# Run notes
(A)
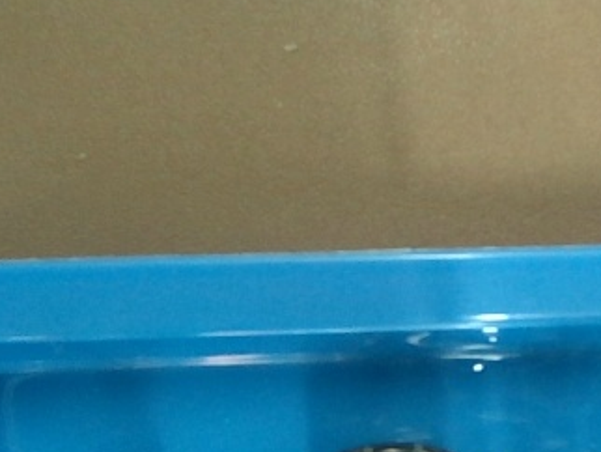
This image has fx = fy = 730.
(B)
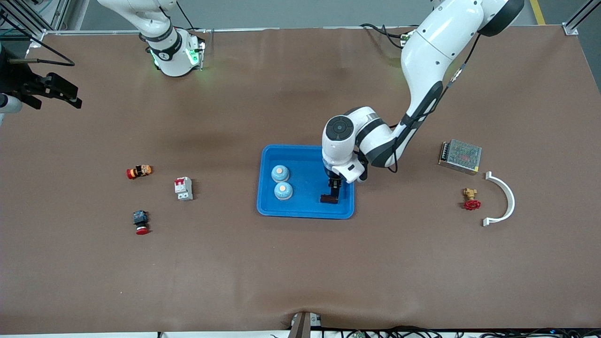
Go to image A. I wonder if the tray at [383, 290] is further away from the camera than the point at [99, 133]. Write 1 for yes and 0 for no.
0
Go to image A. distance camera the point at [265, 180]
roughly 161 millimetres
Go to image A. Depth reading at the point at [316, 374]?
roughly 158 millimetres
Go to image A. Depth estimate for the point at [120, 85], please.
roughly 165 millimetres
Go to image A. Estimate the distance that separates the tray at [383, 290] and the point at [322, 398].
roughly 44 millimetres
